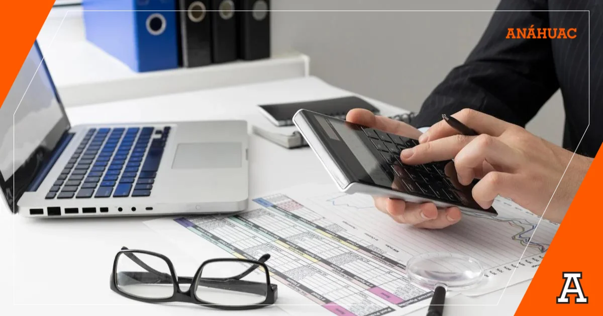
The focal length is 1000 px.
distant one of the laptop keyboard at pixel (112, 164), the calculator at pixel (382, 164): the laptop keyboard
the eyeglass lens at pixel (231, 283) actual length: 5.9 centimeters
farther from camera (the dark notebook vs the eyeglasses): the dark notebook
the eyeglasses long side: 13.7 centimeters
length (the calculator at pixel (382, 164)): 19.2 centimeters
